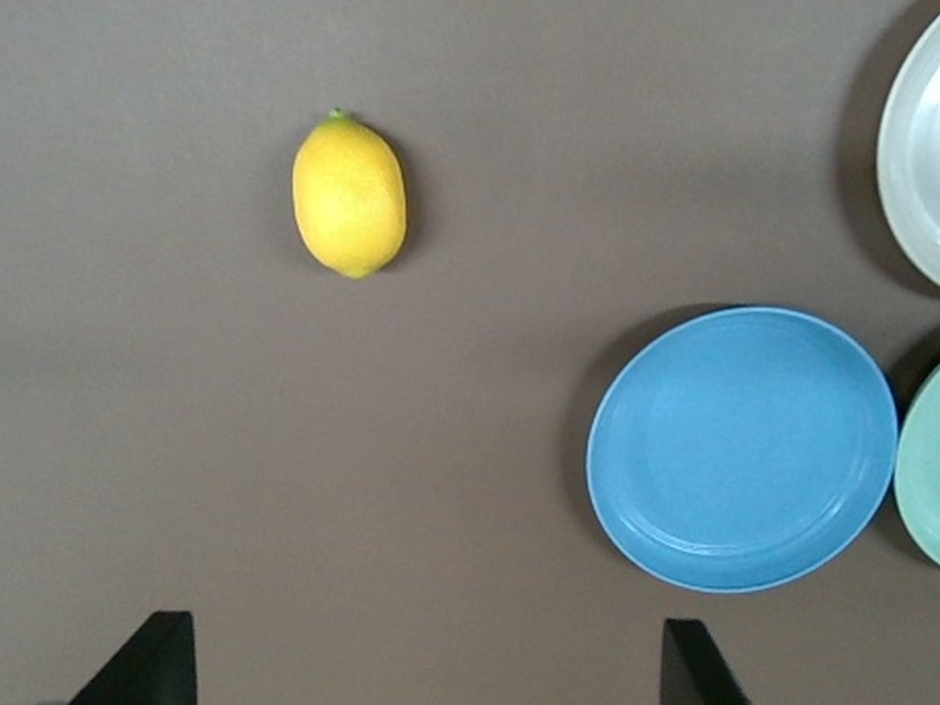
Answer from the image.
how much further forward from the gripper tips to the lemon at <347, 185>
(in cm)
27.3cm
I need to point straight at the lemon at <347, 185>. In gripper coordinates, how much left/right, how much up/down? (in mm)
left 61mm; up 131mm
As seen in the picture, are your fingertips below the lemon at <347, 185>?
yes
